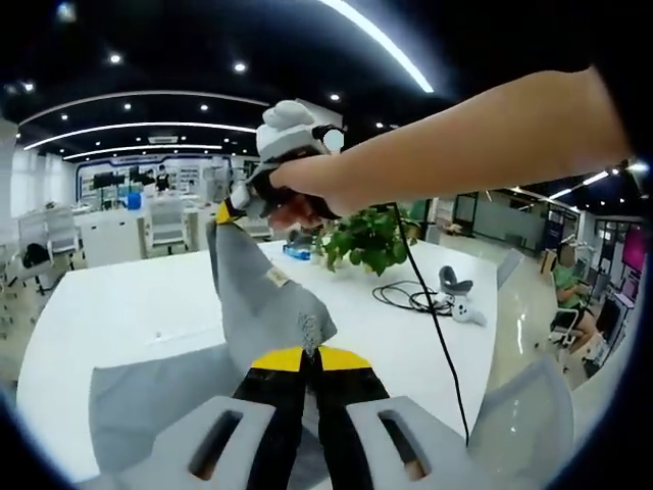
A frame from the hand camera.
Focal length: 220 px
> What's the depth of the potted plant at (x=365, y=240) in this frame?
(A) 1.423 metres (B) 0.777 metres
(B)
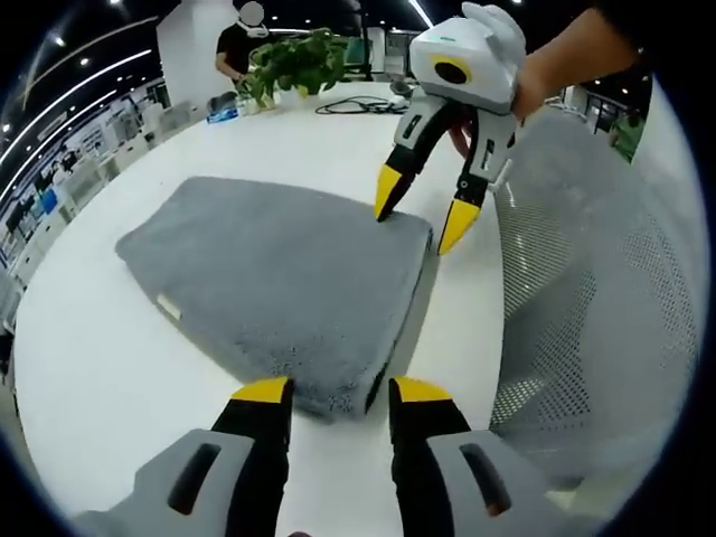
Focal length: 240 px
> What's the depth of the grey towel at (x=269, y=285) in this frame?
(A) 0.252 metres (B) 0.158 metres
(B)
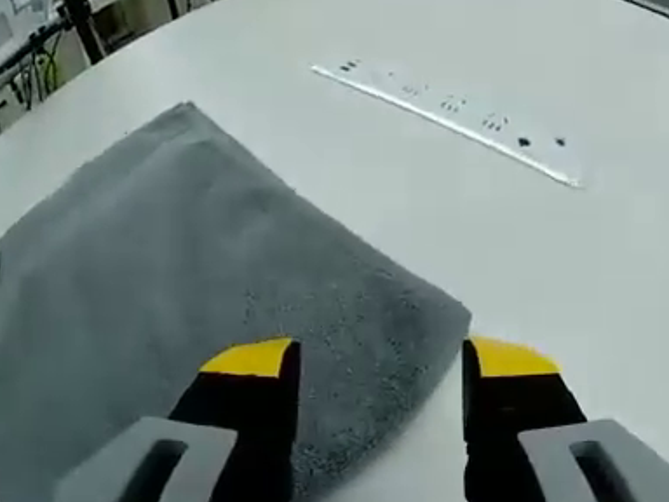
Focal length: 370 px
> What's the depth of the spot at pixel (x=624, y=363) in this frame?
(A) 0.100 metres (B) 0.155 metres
(B)
